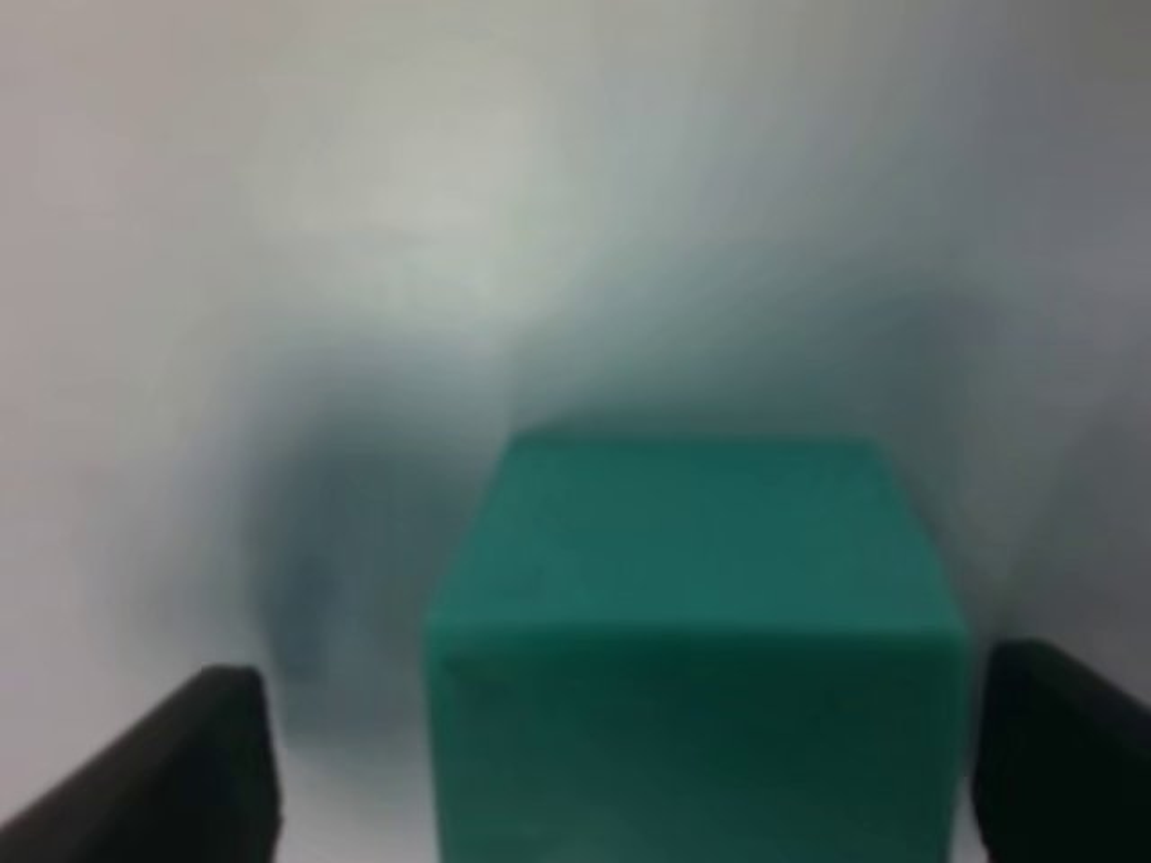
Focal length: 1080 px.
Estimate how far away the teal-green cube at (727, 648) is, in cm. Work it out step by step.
Real span ≈ 4.3 cm
Edge pixels: (425, 648), (966, 648)
Span in the image = 966 - 425 = 541 px
Distance from the camera = focal length * real span / span in the image = 1080 * 4.3 / 541 = 8.6 cm
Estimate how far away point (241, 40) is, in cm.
11.3
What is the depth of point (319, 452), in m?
0.126
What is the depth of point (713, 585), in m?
0.091
